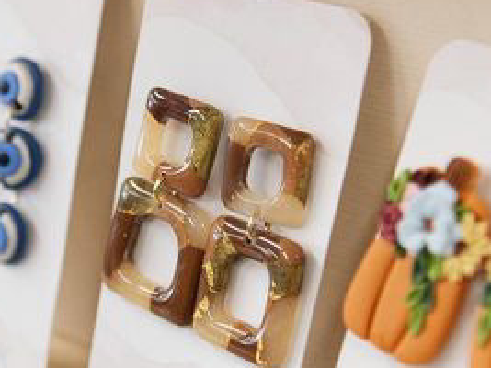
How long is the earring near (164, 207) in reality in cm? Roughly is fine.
About 5 cm.
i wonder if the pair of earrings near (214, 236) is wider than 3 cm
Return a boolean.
true
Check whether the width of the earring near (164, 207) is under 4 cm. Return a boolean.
true
